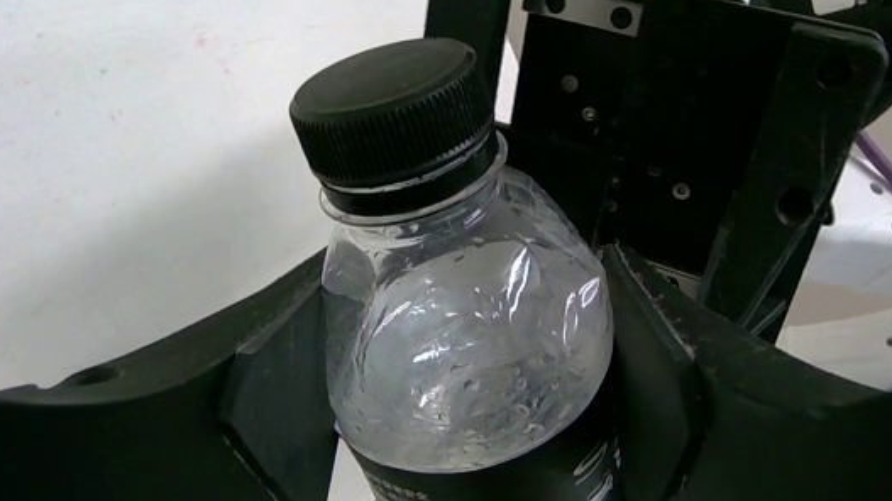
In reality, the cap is 3.0 centimetres wide.
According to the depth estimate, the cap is 9.8 centimetres from the camera.
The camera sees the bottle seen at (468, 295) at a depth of 10.6 centimetres.
